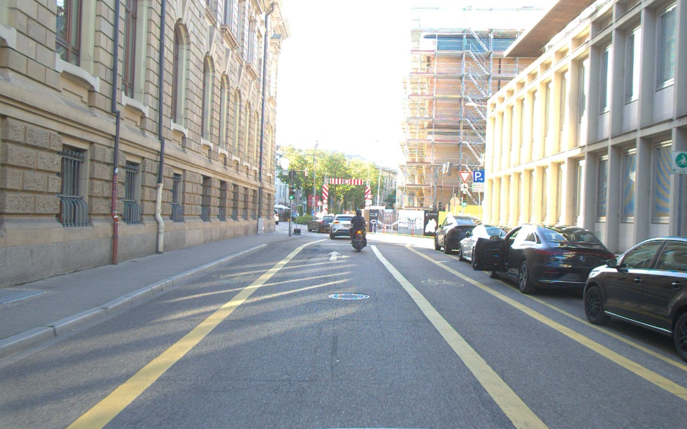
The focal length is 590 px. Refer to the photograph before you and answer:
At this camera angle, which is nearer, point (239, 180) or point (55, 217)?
point (55, 217)

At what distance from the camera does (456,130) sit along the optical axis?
56207mm

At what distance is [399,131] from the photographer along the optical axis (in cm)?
5875

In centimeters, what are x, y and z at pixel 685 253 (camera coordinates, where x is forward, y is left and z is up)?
(747, -439, -48)

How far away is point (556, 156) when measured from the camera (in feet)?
80.7

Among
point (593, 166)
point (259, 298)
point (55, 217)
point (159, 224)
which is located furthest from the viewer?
point (593, 166)

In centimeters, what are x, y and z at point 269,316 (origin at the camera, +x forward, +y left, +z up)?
(892, 112, -147)

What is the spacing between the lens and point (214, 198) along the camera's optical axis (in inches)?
1027

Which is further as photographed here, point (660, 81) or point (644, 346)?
point (660, 81)

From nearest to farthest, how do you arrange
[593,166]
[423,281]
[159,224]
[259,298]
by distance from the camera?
[259,298] < [423,281] < [159,224] < [593,166]

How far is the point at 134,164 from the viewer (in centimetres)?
1638

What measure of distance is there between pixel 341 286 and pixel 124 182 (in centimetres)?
653

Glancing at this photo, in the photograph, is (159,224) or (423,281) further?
(159,224)

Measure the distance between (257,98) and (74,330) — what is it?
100 feet

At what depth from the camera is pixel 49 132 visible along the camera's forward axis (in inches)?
445

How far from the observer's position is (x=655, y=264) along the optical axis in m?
7.90

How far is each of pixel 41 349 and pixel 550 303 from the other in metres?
8.72

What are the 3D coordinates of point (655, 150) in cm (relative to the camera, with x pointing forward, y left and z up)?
(1720, -922, 180)

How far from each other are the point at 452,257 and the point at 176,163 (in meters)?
10.9

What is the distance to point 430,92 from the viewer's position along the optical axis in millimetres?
56763

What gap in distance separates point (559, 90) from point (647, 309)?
19260 millimetres

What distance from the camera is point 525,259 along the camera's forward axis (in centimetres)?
1313

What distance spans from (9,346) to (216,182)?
1979cm
